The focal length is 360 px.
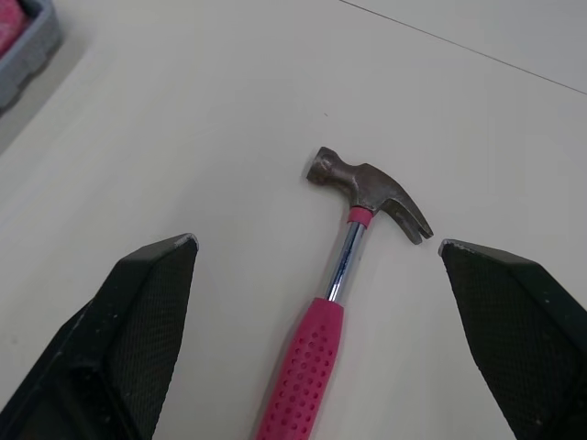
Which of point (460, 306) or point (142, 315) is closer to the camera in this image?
point (142, 315)

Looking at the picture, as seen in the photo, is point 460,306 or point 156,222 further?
point 156,222

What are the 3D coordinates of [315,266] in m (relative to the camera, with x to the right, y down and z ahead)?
(0.011, 0.023, 0.183)

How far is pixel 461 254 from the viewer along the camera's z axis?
9.2 cm

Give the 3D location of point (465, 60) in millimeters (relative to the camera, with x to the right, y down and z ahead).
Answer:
(124, -115, 255)

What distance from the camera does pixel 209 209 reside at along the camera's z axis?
18.5 centimetres

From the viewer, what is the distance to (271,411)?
0.149 metres

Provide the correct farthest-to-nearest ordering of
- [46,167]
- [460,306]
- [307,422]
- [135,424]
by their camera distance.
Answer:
[46,167], [307,422], [460,306], [135,424]

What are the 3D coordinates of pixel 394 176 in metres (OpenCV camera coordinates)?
(0.059, -0.026, 0.208)

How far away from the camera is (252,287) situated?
0.175 meters

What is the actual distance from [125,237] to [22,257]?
0.044 metres

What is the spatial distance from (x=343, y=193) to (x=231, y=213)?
0.062m

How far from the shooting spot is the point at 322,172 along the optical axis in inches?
7.62

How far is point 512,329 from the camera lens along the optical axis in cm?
7.1

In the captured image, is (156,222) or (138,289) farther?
(156,222)

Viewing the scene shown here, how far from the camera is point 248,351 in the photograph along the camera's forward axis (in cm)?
16.4

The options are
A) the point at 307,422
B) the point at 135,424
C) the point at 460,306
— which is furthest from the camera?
the point at 307,422

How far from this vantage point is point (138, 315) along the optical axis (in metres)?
0.063

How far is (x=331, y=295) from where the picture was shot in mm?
173

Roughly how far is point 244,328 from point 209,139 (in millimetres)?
103

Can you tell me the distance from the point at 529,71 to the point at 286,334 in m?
0.260

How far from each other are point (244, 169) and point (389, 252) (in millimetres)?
90
